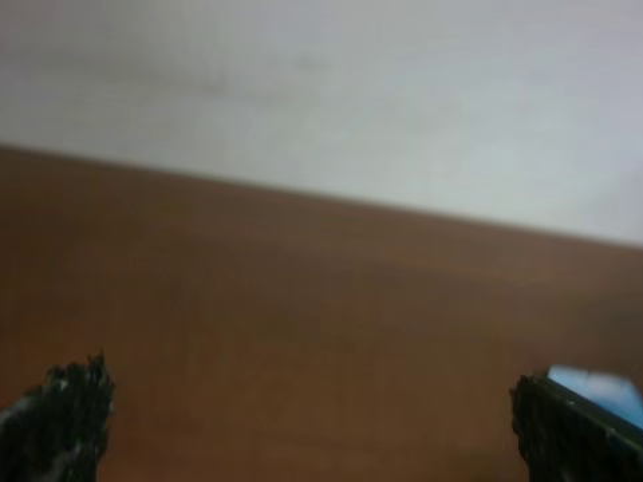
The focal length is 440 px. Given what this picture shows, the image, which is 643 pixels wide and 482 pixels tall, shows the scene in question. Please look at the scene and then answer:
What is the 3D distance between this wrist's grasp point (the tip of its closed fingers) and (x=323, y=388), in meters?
0.25

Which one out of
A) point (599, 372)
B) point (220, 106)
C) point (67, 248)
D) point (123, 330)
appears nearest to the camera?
point (123, 330)

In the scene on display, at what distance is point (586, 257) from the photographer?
572 mm

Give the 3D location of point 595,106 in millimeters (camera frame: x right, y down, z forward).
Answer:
(340, -167, 536)

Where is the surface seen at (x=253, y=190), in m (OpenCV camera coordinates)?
(-0.094, -0.070, 0.604)

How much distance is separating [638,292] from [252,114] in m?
0.53

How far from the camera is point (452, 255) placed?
20.93 inches

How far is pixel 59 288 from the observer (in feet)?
1.27

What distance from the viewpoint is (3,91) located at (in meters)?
0.58

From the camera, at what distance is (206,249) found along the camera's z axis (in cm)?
47.1

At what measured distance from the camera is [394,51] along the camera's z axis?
0.52 meters

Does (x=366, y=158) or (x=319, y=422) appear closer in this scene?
(x=319, y=422)

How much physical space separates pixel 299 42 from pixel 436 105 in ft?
0.61

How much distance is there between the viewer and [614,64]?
1.675 ft

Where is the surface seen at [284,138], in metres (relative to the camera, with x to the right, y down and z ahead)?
(-0.050, -0.138, 0.586)

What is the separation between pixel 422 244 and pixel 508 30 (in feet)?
0.88

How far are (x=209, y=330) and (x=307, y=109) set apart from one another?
0.32m

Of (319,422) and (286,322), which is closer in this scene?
(319,422)

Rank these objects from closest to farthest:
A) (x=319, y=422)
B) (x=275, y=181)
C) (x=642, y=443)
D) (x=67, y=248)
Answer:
1. (x=642, y=443)
2. (x=319, y=422)
3. (x=67, y=248)
4. (x=275, y=181)

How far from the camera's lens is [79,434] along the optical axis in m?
0.09

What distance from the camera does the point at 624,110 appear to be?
1.758 feet

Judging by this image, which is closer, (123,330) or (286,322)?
(123,330)

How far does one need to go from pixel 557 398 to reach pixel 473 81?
522 mm

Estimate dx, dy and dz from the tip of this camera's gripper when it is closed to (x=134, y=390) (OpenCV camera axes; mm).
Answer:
(-133, 73, 215)

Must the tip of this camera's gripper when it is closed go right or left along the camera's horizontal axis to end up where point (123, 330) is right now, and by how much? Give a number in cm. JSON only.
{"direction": "left", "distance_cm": 16.2}

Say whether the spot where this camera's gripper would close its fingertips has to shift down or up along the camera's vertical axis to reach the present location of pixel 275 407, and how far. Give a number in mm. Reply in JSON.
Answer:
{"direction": "down", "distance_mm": 87}

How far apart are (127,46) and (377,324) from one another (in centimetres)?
45.3
